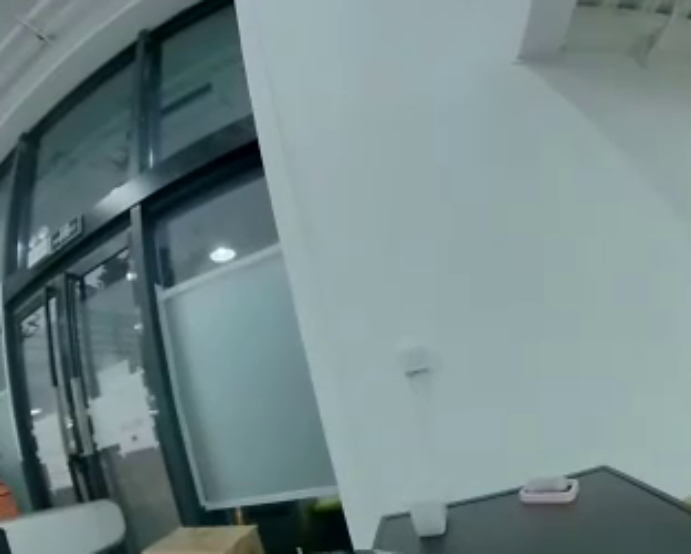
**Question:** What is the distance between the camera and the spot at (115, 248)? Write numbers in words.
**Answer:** one hundred eighty-four centimetres

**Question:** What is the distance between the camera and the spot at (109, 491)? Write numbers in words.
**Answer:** one hundred fifty centimetres

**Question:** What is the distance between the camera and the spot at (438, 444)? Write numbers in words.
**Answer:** ninety-five centimetres

